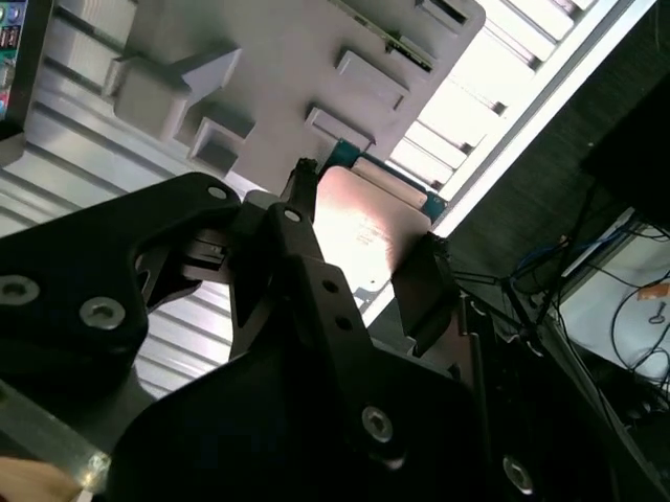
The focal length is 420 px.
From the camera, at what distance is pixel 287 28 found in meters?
0.302

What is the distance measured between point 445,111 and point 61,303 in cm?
32.6

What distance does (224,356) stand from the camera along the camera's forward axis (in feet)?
1.598

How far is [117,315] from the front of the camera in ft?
0.213

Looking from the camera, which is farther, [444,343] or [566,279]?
[566,279]

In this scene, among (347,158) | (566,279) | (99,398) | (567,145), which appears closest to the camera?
(99,398)

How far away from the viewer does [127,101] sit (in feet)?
0.639

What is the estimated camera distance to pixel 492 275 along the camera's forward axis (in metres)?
1.422

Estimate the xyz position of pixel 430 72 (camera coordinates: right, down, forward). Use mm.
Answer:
(69, -125, 292)

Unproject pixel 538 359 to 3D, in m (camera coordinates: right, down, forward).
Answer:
(0.052, 0.028, 0.105)

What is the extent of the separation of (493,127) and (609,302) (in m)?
1.245

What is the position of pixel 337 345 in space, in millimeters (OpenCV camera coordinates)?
(1, 17, 72)

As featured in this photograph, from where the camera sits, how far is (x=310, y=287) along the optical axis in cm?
8.2

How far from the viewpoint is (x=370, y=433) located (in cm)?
6.0

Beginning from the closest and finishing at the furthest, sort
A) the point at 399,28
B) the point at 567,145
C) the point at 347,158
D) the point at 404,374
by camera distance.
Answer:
the point at 404,374
the point at 347,158
the point at 399,28
the point at 567,145

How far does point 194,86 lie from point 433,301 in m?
0.193

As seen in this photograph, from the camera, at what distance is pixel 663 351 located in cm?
141.1

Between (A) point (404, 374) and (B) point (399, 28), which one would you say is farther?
(B) point (399, 28)

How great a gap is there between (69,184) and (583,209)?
1.329 meters

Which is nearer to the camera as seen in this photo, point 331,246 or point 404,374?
point 404,374

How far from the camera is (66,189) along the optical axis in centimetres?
38.1

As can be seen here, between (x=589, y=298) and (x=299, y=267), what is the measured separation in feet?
4.806

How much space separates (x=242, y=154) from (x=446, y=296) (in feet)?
0.885
